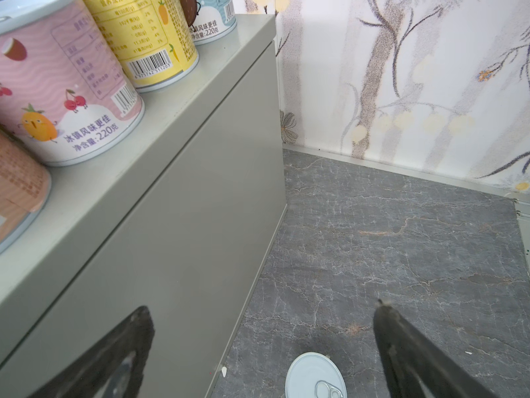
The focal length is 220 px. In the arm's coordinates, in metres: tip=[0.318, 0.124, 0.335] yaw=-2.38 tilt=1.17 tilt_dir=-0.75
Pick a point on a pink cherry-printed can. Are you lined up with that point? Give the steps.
Pink cherry-printed can: pixel (27, 58)
Spot straight below the gripper: (288, 369)
Error right in the image ≈ -0.092 m
Error up in the image ≈ 0.083 m
Image right, in the arm's axes = (cos(yaw), sin(yaw)) = (cos(-2.38), sin(-2.38)) = (-0.724, -0.690)
Image up, in the arm's axes = (-sin(yaw), cos(yaw)) = (0.690, -0.724)
Move = error right × image right + error up × image up = -0.092 × (-0.724, -0.690) + 0.083 × (0.690, -0.724) = (0.124, 0.003) m
Target = tip + move = (0.318, 0.124) + (0.124, 0.003) = (0.442, 0.127) m
Length of the move = √(0.124² + 0.003²) = 0.124 m
Lined up (within 0.02 m)? 0.124 ≥ 0.02, so no
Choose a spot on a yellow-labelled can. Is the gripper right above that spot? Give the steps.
Yellow-labelled can: pixel (144, 31)
Spot straight below the gripper: (288, 369)
Error right in the image ≈ -0.068 m
Error up in the image ≈ 0.149 m
Image right, in the arm's axes = (cos(yaw), sin(yaw)) = (cos(-2.38), sin(-2.38)) = (-0.724, -0.690)
Image up, in the arm's axes = (-sin(yaw), cos(yaw)) = (0.690, -0.724)
Move = error right × image right + error up × image up = -0.068 × (-0.724, -0.690) + 0.149 × (0.690, -0.724) = (0.152, -0.061) m
Target = tip + move = (0.318, 0.124) + (0.152, -0.061) = (0.470, 0.063) m
Length of the move = √(0.152² + (-0.061)²) = 0.164 m
Lined up (within 0.02 m)? 0.164 ≥ 0.02, so no
